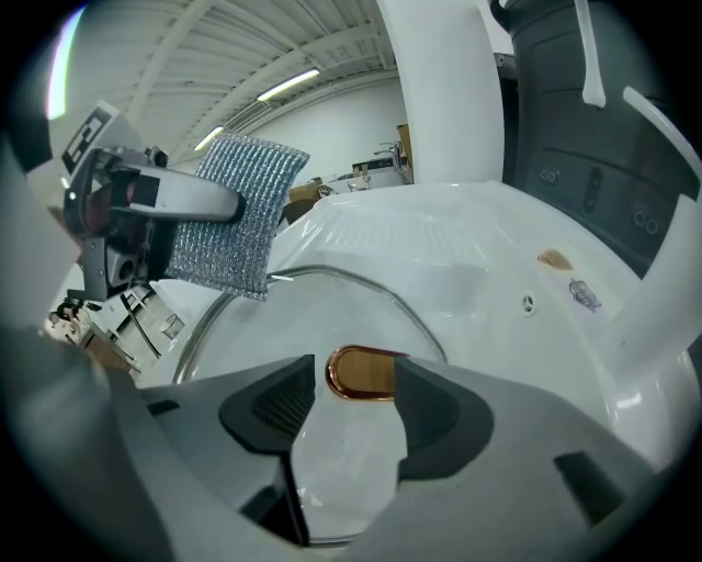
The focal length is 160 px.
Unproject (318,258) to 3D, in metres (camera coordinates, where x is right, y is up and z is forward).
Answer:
(-0.060, 0.023, 0.253)

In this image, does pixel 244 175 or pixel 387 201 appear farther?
pixel 387 201

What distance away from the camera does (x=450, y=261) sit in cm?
23.7

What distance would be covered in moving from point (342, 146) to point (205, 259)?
13.468ft

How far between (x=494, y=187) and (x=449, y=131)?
0.568 feet

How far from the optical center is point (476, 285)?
22.0cm

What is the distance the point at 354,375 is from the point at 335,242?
22.5 centimetres

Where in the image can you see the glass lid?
(319, 313)

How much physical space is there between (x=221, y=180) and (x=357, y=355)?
0.157m

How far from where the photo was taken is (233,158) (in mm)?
93

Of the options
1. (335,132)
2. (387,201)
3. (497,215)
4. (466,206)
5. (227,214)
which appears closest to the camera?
(227,214)

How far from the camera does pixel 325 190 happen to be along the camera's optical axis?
0.769 m

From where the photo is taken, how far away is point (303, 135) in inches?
120.32

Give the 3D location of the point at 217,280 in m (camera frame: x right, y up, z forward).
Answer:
(-0.104, -0.005, 0.102)

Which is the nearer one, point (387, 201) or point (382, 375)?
point (382, 375)

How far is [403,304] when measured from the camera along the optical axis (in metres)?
0.261

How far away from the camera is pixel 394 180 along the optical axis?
66.6 cm

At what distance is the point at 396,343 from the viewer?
23.1cm
